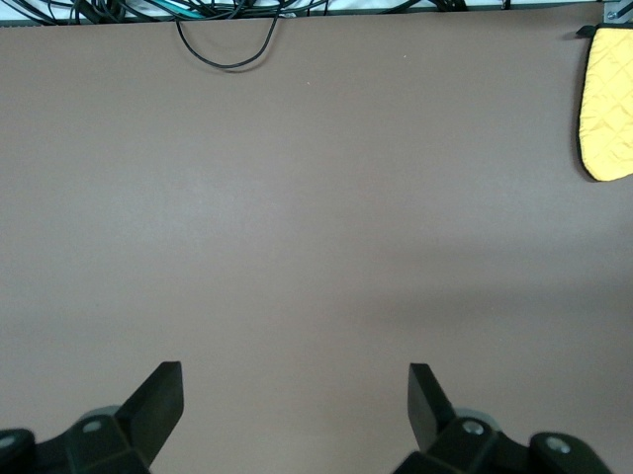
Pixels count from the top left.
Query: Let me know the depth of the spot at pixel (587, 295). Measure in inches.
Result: Approximately 23.8 in.
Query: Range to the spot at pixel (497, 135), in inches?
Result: That's 23.6 in.
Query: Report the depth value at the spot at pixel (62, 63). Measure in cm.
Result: About 60.3 cm from the camera.
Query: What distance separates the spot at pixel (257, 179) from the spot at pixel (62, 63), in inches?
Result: Looks like 14.2 in.
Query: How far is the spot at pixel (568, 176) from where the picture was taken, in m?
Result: 0.599 m, roughly.
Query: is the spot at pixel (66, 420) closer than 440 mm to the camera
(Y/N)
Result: N
